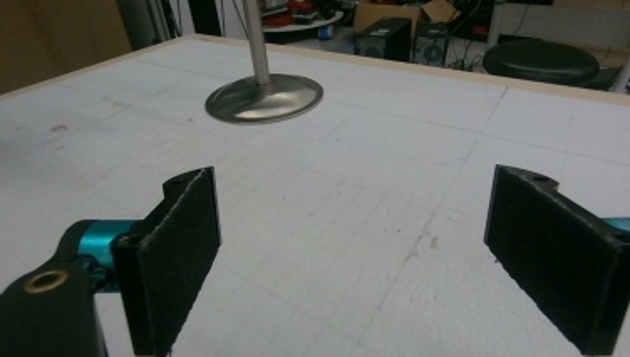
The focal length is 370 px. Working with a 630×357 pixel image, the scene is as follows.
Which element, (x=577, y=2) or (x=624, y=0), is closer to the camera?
(x=624, y=0)

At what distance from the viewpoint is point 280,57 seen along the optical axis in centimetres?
59.1

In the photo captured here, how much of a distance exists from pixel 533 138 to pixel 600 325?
0.325 m

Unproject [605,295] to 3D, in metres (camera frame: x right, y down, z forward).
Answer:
(0.050, 0.020, 0.063)

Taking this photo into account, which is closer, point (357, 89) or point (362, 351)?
point (362, 351)

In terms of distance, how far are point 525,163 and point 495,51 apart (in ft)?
3.368

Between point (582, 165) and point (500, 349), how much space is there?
0.202m

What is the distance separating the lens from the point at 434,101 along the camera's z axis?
419mm

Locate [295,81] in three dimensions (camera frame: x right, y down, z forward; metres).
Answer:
(-0.025, -0.127, 0.473)

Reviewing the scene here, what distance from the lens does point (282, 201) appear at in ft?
0.944

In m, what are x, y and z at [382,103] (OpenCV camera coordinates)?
(0.079, -0.088, 0.425)

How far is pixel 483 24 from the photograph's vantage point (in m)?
2.509

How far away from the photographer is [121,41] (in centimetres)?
198.3

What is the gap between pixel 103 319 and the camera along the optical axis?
0.211 m

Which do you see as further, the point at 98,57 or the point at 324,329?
the point at 98,57

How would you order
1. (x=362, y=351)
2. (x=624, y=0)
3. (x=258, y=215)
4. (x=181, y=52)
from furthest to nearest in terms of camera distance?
1. (x=624, y=0)
2. (x=181, y=52)
3. (x=258, y=215)
4. (x=362, y=351)

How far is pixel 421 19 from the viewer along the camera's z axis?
103.01 inches

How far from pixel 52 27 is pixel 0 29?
0.653 ft

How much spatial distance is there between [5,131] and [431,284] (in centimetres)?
50.0

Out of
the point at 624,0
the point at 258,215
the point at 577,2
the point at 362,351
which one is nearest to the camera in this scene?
the point at 362,351

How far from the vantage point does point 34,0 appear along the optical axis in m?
1.601

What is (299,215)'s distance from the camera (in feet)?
0.900

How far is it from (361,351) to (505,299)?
89mm
